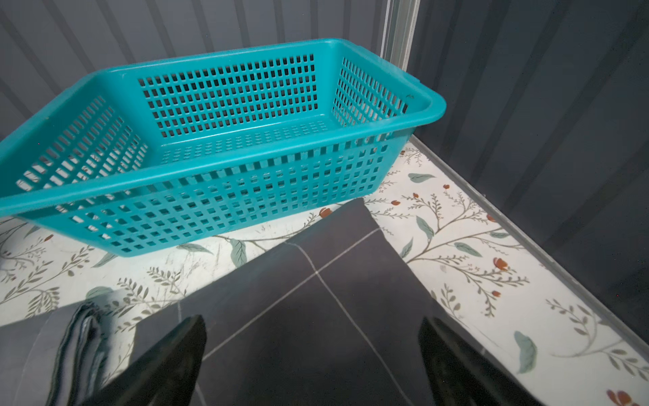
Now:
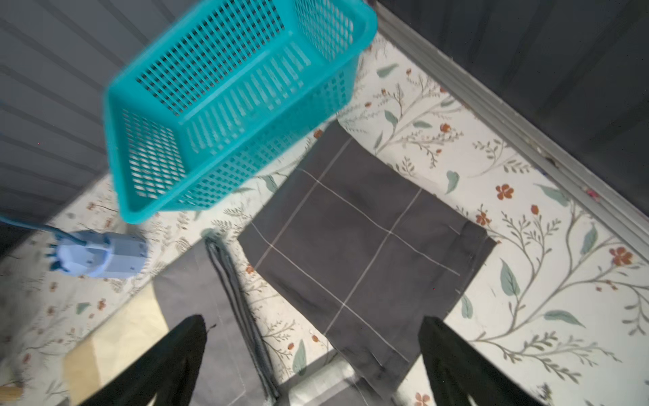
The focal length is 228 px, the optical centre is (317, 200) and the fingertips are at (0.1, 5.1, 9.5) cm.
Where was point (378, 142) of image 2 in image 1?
[407, 250]
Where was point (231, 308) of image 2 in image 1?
out of view
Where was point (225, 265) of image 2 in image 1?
[83, 373]
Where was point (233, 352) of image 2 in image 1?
out of view
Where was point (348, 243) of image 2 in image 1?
out of view
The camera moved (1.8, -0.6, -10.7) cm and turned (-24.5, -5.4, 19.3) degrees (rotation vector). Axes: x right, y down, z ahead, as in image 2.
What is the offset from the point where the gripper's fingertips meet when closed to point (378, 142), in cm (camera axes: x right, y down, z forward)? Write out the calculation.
In image 1: (407, 250)
Lens distortion: small
Corrected for the turn = (407, 250) rotated by (24.5, 5.4, -19.3) degrees = (431, 113)
Shift in x = 431 - 378 = 53 px
Pixels from centre = 431 - 317 = 114 px
Depth = (focal length · move right - pixels from centre · move ahead) / shift = (228 · 1.8 - 114 · (-10.7)) / 53 = (410.4 - (-1219.8)) / 53 = 1630.2 / 53 = 30.8 cm
Right of the camera ≈ 8.2 cm
Down from the camera ≈ -7.4 cm
From the fingertips = (right, down, depth) - fingertips = (8.2, -7.4, 30.8) - (0.1, 5.1, 9.5) = (8.1, -12.5, 21.3) cm
Between the fingers? no
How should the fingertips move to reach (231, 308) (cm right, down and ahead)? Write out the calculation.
In image 1: out of view, so can't triangulate
Depth by eye ≈ 27.7 cm
Right of the camera ≈ -10.6 cm
Down from the camera ≈ 12.2 cm
From the fingertips = (right, down, depth) - fingertips = (-10.6, 12.2, 27.7) - (0.1, 5.1, 9.5) = (-10.7, 7.1, 18.2) cm
Between the fingers? no
